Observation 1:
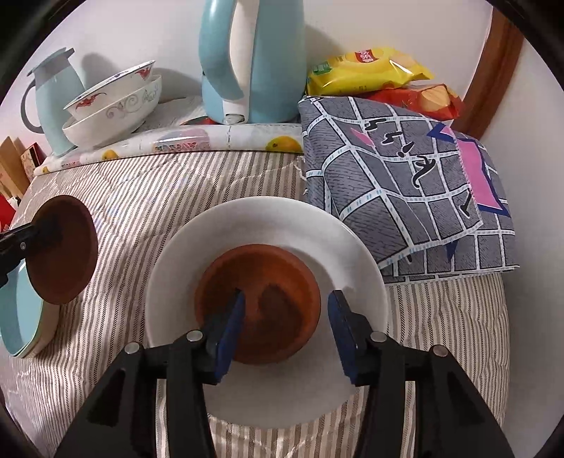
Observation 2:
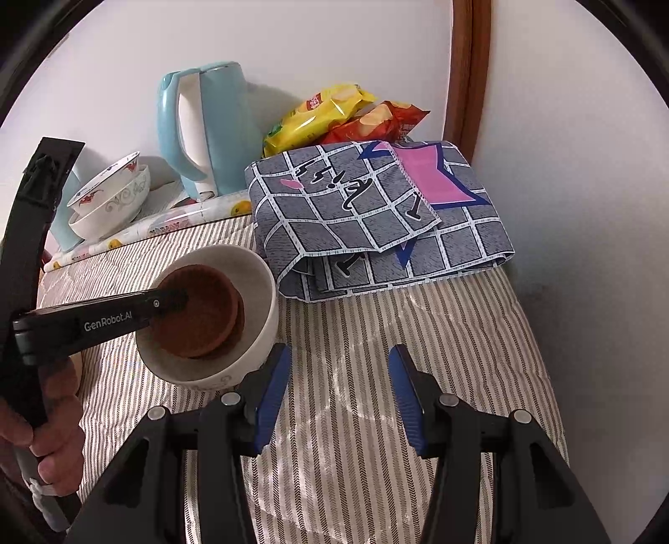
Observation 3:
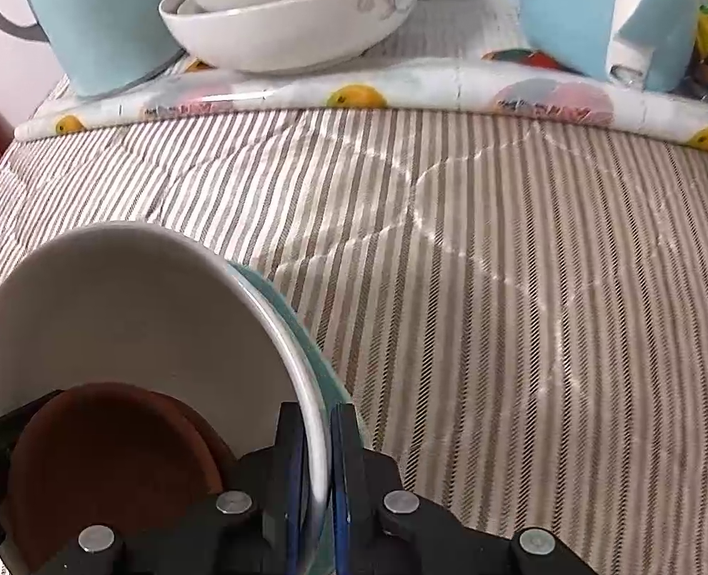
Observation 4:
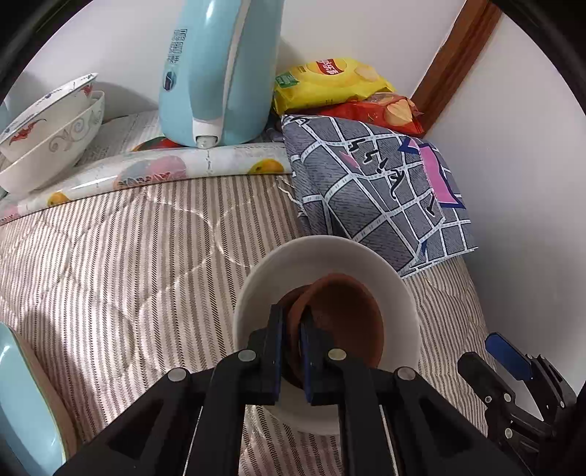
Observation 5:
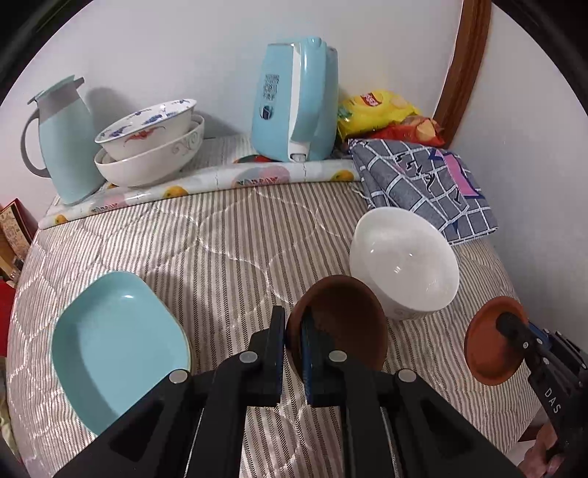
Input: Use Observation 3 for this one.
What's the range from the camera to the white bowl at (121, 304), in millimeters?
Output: approximately 125mm
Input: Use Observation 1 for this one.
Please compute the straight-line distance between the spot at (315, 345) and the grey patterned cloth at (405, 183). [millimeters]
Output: approximately 151mm
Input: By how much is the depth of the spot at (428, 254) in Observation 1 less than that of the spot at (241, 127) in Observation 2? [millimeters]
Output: 115mm
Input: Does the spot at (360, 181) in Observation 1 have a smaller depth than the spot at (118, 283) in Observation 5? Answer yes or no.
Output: yes
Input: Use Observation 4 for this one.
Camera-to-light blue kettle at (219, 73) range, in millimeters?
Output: approximately 117mm
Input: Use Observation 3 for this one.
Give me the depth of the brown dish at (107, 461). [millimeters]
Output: approximately 104mm
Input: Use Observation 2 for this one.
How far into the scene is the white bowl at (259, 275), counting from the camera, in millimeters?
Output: approximately 193mm
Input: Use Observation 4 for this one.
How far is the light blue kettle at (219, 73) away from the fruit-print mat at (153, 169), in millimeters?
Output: approximately 113mm
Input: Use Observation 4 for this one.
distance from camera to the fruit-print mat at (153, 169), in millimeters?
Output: approximately 179mm
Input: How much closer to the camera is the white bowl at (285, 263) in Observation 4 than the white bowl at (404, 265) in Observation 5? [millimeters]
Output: 96mm
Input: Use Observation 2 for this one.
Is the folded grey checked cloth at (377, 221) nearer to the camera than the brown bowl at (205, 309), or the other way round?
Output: the brown bowl
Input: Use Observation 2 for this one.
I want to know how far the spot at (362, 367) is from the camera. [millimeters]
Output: approximately 198mm
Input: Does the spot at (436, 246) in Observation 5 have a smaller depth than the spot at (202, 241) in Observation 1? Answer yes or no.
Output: no
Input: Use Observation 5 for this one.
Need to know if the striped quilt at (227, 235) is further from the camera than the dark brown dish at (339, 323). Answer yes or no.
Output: yes
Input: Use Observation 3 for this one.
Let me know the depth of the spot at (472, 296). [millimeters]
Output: approximately 199mm
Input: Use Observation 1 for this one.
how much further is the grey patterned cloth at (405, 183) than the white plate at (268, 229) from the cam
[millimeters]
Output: approximately 33mm
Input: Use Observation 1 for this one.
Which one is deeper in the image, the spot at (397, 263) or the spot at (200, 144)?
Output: the spot at (200, 144)
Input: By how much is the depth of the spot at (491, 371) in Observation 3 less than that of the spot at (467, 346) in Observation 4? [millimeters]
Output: 31mm
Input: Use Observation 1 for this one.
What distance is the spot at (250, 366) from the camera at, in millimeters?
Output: approximately 106mm
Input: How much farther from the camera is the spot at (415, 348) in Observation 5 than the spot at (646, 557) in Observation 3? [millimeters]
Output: 69mm
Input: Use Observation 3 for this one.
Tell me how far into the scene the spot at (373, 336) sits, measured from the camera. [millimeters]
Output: approximately 195mm
